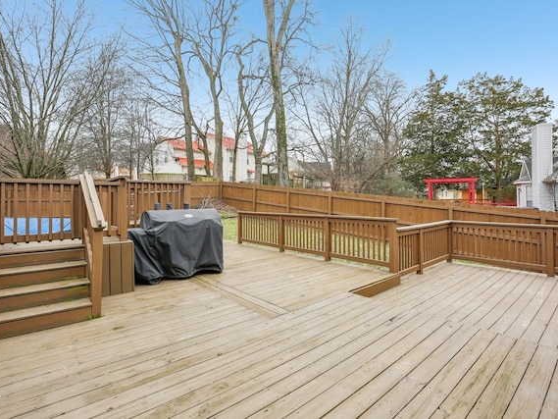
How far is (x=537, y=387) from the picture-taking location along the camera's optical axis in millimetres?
1983

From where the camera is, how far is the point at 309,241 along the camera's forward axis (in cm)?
598

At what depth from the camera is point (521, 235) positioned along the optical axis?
5367mm

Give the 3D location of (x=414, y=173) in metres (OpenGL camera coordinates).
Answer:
(9.60, 2.58, -21.58)

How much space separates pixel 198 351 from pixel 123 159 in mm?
15216

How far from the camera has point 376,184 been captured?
16.8m

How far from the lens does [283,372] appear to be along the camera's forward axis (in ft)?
6.74

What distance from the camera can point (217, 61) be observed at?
16.2m

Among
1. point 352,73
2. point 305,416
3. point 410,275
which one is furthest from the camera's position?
point 352,73

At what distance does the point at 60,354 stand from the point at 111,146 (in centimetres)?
1274

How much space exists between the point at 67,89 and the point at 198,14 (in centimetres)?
1080

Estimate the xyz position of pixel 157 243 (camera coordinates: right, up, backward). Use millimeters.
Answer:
(-1674, -472, -4137)

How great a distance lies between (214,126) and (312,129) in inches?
228

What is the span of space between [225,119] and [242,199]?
271 inches

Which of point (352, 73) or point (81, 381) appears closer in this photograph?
point (81, 381)

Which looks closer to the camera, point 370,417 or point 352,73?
point 370,417

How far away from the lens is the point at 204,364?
7.00ft

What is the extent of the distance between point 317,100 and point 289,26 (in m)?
4.02

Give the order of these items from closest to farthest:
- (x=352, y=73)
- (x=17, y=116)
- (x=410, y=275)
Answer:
(x=410, y=275), (x=17, y=116), (x=352, y=73)

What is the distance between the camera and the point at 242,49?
16040 millimetres

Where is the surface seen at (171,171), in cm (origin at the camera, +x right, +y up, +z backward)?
(-1091, 387, -3042)

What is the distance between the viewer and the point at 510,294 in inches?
163

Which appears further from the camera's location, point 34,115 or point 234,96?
point 234,96
